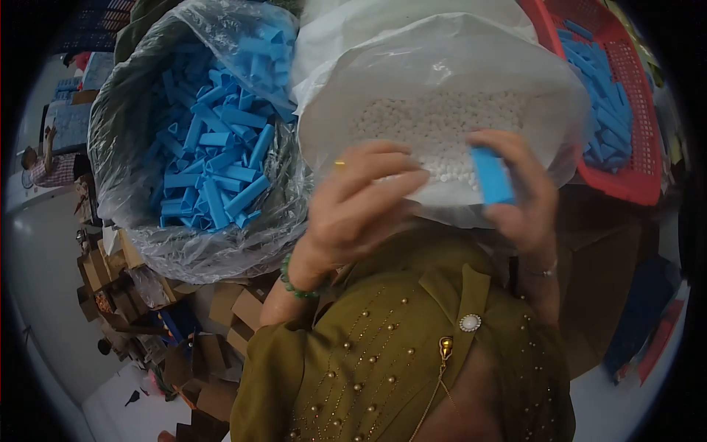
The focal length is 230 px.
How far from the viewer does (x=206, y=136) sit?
336mm

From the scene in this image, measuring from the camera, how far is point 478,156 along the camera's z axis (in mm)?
176

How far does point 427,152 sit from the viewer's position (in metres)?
0.305

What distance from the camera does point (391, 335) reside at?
18.4cm

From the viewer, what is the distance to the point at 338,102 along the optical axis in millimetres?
248

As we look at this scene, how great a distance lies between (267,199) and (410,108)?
27.9 cm

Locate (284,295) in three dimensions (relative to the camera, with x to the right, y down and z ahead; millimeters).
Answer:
(-84, 84, 270)

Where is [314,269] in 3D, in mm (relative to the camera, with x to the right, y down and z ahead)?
(-37, 41, 223)

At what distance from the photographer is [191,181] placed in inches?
13.94

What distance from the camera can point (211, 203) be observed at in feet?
1.130

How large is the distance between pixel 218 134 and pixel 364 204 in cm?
34.4

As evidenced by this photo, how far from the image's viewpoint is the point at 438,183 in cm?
30.0

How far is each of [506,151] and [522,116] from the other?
0.194 meters

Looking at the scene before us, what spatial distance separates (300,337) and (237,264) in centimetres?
25.9

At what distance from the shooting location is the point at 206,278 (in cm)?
39.1

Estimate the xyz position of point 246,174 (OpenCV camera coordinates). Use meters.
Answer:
(-0.183, -0.094, 0.360)
